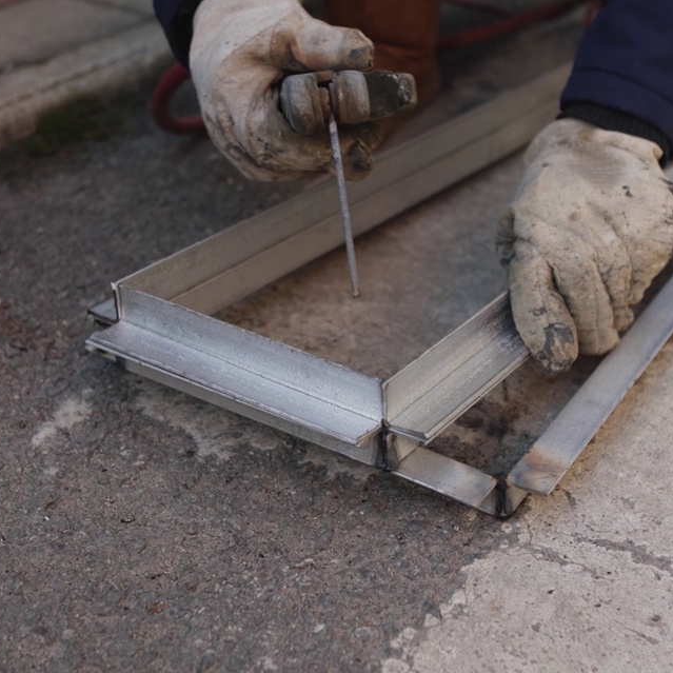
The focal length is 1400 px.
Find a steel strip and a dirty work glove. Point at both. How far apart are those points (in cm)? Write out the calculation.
Steel strip: at (382, 184), depth ≈ 97.5 cm
Dirty work glove: at (586, 237), depth ≈ 79.9 cm
Offset across the image ≈ 12.5 cm
Depth offset = 97.5 - 79.9 = 17.6 cm
Total distance = sqrt(offset across the image^2 + depth offset^2) = sqrt(12.5^2 + 17.6^2) = 21.6 cm
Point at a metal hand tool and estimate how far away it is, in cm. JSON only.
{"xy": [344, 107], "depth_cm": 76.7}
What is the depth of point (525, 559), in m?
0.733
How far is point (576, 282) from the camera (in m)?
0.795
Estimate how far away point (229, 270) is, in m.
0.876
